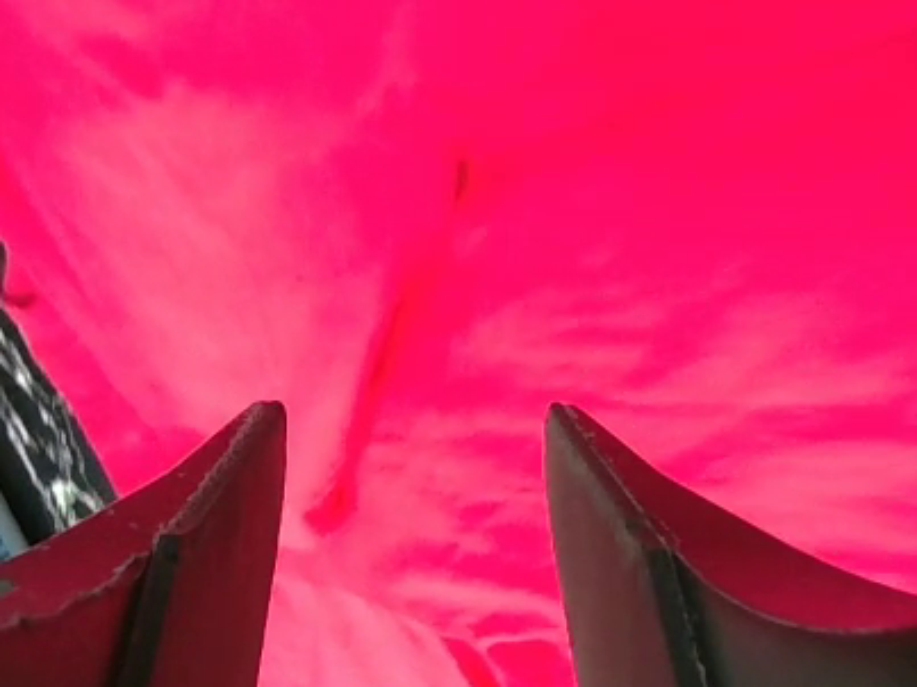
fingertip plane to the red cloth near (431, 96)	3 in
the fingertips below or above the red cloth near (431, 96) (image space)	below
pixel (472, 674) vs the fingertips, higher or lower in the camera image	lower
